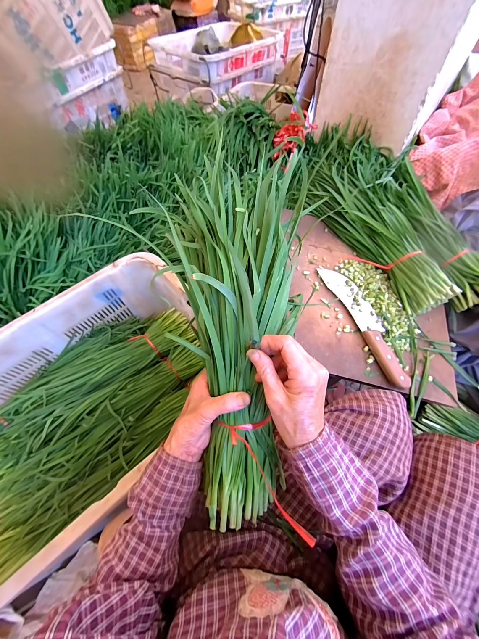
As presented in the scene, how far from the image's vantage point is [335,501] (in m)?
0.238

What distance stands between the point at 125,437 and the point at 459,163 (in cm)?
103.9

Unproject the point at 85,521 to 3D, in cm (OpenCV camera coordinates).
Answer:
(-23.5, 30.6, 36.5)

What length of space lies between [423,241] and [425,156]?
26.0 centimetres

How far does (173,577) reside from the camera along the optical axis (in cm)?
29.7

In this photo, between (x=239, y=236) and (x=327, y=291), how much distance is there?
0.310 metres

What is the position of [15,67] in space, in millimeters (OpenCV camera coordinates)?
(-942, -1061, 1010)

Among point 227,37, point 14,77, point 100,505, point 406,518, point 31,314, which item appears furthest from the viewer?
point 227,37

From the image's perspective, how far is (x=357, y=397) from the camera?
41.5cm

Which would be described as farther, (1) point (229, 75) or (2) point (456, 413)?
(1) point (229, 75)

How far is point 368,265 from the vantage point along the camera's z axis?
1.861 ft

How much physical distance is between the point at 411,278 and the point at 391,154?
0.397 m

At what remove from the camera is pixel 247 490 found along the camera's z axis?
0.306 meters

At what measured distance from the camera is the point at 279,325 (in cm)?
31.4

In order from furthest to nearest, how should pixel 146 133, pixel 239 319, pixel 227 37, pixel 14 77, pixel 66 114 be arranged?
pixel 227 37 > pixel 66 114 > pixel 14 77 > pixel 146 133 > pixel 239 319

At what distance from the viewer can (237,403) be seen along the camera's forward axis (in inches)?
11.23

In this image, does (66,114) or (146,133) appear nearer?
(146,133)

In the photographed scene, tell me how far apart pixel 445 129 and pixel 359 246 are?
0.579 m

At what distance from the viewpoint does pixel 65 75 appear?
112.1 centimetres

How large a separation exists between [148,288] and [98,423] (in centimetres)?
38.3

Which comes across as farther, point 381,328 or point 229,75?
point 229,75

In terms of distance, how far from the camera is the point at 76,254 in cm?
68.0

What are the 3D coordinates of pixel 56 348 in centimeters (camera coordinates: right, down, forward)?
(-50.4, 7.9, 66.3)
